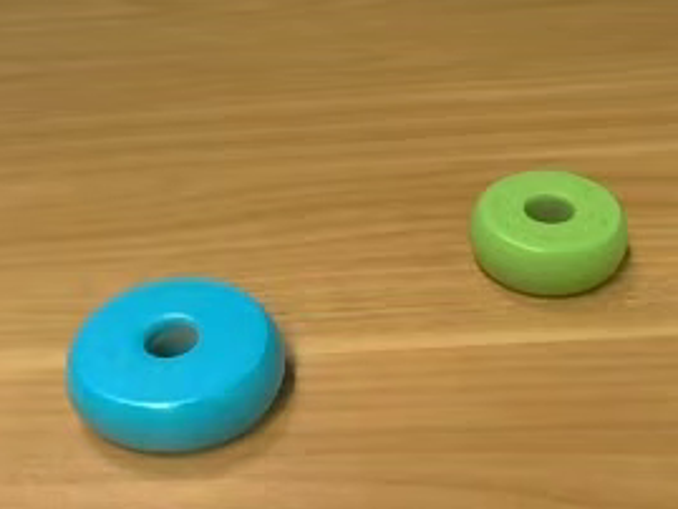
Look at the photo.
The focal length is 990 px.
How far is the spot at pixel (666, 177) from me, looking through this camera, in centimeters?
Around 37.8 cm.
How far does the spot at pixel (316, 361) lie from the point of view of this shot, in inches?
Around 12.1 in.
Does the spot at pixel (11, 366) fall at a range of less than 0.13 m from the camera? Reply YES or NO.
NO.
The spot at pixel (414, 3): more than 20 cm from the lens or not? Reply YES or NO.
YES.
